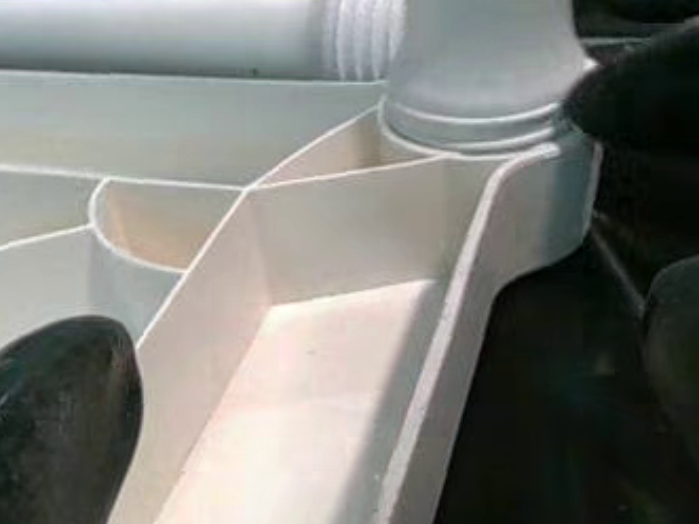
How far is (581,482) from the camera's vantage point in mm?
165

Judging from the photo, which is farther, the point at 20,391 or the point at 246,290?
the point at 246,290

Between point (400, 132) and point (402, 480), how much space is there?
11.9 cm

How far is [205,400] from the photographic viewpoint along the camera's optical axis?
0.190 meters

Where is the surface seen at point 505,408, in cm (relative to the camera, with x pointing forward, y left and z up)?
(18.6, -3.4, -3.2)

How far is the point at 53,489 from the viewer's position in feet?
0.242

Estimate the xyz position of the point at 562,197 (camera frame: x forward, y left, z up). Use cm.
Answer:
(22.3, -5.6, 1.7)

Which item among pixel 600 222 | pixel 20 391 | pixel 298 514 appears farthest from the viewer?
pixel 600 222

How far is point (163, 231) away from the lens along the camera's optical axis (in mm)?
222

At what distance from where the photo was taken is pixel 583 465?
16.9 cm

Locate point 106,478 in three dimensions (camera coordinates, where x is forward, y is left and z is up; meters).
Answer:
(0.088, 0.025, -0.022)

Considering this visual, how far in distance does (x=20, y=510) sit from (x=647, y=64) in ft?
0.548

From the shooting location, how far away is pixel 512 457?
17.4cm

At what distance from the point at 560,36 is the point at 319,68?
10.1 cm

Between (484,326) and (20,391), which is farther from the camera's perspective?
(484,326)

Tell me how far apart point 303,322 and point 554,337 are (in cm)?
6.2

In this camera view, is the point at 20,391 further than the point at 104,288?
No

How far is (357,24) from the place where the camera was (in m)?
0.286

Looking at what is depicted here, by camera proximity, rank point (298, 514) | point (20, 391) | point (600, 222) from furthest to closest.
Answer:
point (600, 222) > point (298, 514) > point (20, 391)

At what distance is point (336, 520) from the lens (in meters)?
0.166

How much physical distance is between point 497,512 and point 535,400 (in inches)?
1.32

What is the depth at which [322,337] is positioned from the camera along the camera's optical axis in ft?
0.695
